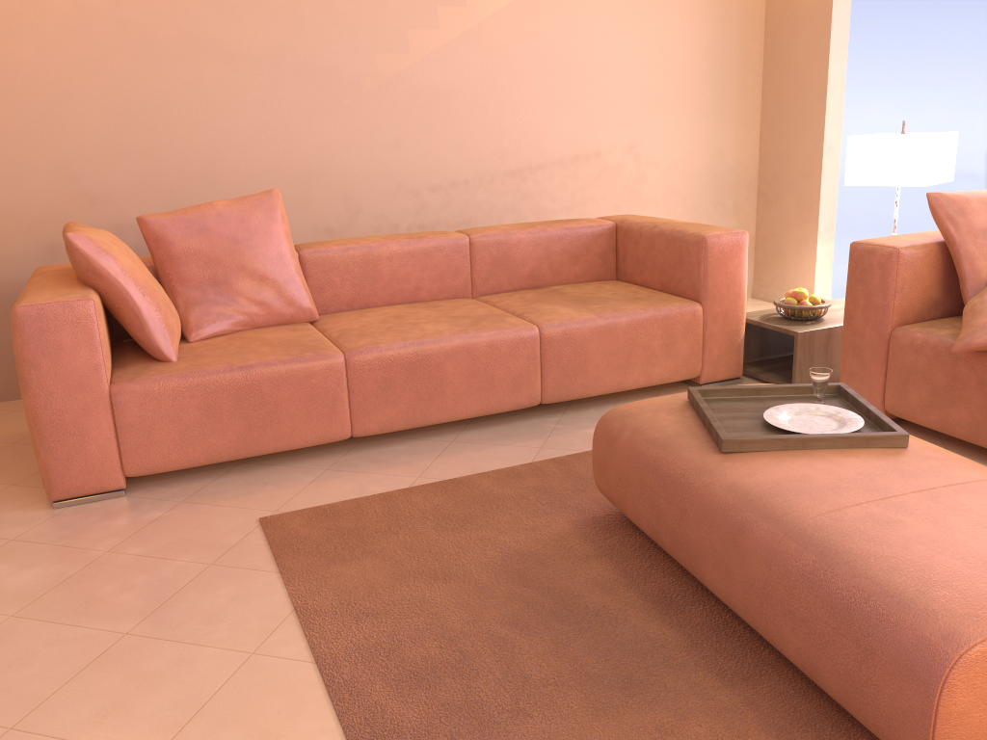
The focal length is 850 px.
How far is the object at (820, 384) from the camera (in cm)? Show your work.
Edges: (820, 367), (820, 402)
Physical size ≈ 9.6 cm
Size in pixels = 402 − 367 = 35 px
Depth = focal length × physical size / size in pixels = 850 × 9.6 / 35 = 233.1 cm
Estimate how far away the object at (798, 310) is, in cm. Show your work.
Edges: (772, 301), (829, 306)
Physical size ≈ 24.6 cm
Size in pixels = √((829 − 772)² + (306 − 301)²) = 57 px
Depth = focal length × physical size / size in pixels = 850 × 24.6 / 57 = 366.8 cm
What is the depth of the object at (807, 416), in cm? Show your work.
Edges: (763, 418), (863, 418)
Physical size ≈ 25.2 cm
Size in pixels = 863 − 763 = 100 px
Depth = focal length × physical size / size in pixels = 850 × 25.2 / 100 = 214.2 cm
